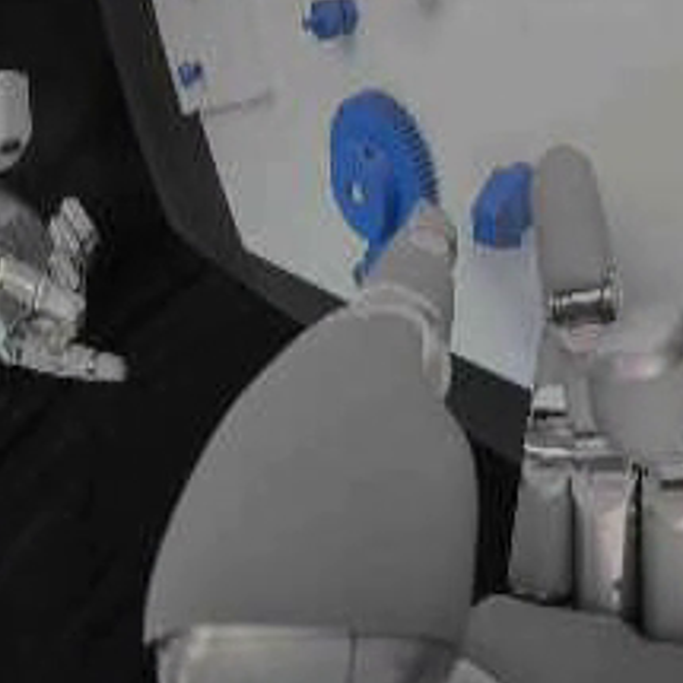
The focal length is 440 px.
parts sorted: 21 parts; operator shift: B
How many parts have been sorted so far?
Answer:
So far, 21 parts have been sorted.
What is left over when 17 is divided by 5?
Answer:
The remainder is 2.
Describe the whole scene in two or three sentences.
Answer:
A grey robotic hand fills much of the lower part of the view, with its digits near blue parts on a pale, flat surface. One of the blue parts is rounded with ridges along its edge, and smaller blue pieces lie farther away. The area around the surface is dark, and part of another robotic hand shows at the left.
Has pixel (614, 52) got more than 0.2 m of space between it and the camera? Reply YES or NO.
Answer:
NO
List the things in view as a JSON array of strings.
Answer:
["grey robotic hand", "part of another robotic hand", "rounded blue part with a ridged edge", "smaller blue parts", "pale flat surface", "dark background"]
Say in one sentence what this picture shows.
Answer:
A grey robotic hand reaches over a pale surface with several blue parts on it, and another robotic hand is partly visible at the left.
